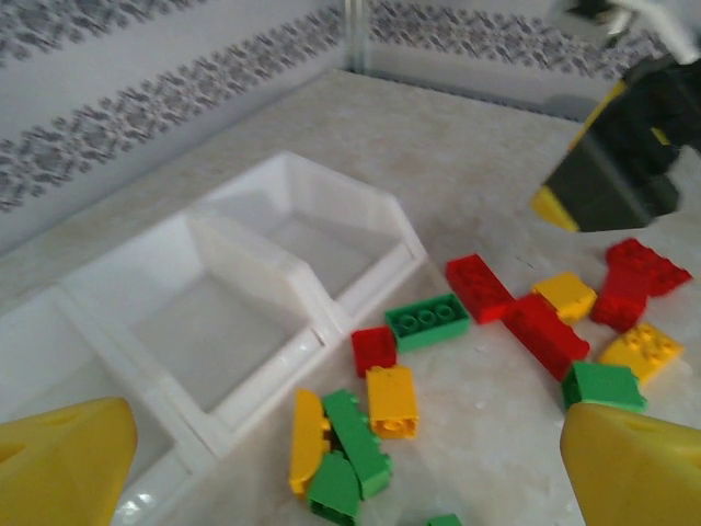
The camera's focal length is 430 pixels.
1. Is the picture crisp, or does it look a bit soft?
A bit soft and grainy
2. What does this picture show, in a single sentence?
It shows a wrist or gripper camera's view of colourful toy blocks on a pale surface next to an empty white compartment tray.
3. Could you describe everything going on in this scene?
Red, green and yellow toy building blocks lie scattered on a pale, mottled surface beside a white tray divided into compartments. Yellow gripper fingertips show at the lower left and right, and a dark device with yellow parts reaches in from the upper right. Behind it all are light walls with a patterned grey band.
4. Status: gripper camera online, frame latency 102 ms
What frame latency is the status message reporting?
102 ms
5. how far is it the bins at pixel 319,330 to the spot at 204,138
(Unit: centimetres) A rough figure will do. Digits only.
45
